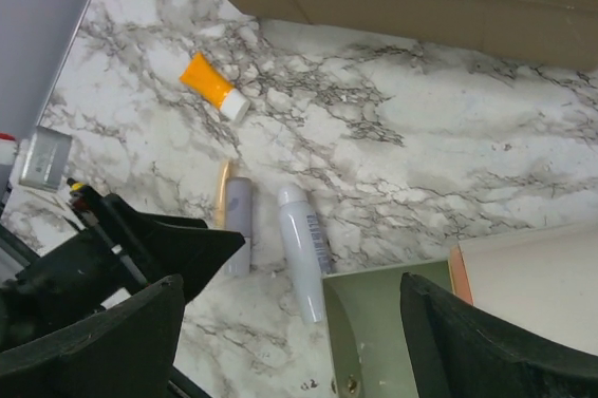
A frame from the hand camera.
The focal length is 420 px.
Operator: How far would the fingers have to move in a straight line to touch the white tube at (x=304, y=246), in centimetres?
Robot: about 29.4 cm
